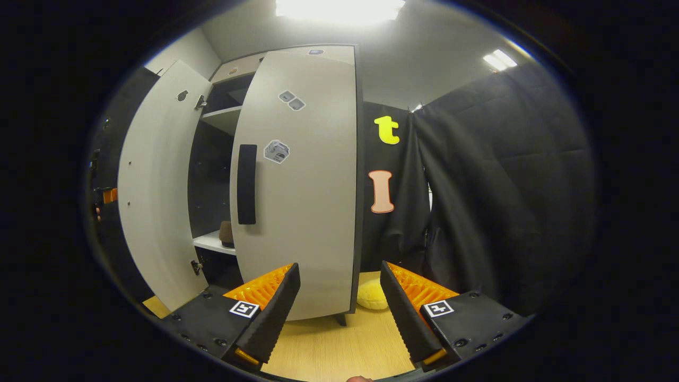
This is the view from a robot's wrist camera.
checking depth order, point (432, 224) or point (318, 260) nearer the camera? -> Point (318, 260).
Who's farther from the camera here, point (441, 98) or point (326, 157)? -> Point (441, 98).
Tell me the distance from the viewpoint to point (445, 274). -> Approximately 0.778 m.
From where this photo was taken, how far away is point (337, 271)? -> Approximately 0.371 m.
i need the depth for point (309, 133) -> Approximately 0.348 m.
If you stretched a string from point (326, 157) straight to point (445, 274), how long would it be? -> Approximately 1.023 m.
